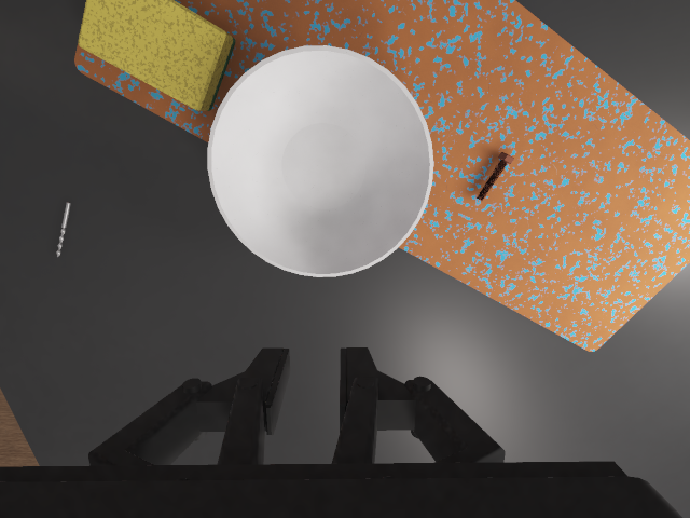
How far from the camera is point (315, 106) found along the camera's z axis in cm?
27.9

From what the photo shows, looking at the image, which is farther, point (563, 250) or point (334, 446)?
point (334, 446)

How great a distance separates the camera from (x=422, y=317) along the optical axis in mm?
373

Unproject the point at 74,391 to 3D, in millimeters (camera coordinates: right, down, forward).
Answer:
(-328, 161, 407)

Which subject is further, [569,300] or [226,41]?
[569,300]

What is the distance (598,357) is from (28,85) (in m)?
0.635

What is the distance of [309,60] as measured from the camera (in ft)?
0.784

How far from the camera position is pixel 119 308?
362 mm

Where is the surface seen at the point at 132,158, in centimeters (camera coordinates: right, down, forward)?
(-19.1, -9.1, 30.1)

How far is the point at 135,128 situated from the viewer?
29.2cm

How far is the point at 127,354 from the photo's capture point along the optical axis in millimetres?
387

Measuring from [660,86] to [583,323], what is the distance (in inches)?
9.37

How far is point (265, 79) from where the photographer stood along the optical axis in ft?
0.802

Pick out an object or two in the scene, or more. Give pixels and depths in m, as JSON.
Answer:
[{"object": "bolt", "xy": [497, 172], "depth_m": 0.301}, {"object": "sponge", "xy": [160, 46], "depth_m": 0.244}, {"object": "bowl", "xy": [320, 161], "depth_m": 0.300}]

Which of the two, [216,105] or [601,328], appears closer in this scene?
[216,105]

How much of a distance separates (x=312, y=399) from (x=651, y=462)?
0.494 m

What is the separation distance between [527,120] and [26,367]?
59.6cm

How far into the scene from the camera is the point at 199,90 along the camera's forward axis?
0.837 ft
